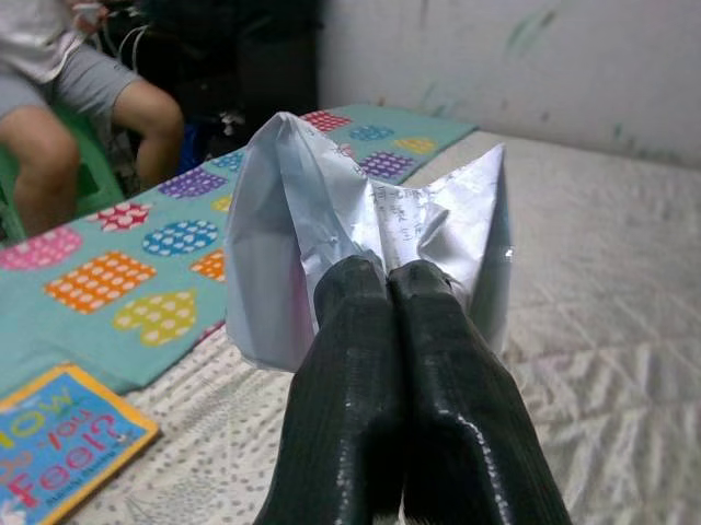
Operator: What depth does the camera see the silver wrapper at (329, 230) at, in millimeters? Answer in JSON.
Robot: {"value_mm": 123}
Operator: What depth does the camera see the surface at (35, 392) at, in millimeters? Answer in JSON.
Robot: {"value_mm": 539}
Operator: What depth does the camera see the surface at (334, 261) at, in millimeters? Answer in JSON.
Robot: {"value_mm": 119}
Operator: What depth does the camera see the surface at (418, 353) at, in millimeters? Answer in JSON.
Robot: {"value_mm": 67}
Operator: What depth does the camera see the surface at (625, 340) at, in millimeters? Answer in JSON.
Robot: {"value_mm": 616}
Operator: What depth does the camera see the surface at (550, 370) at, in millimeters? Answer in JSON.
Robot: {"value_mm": 573}
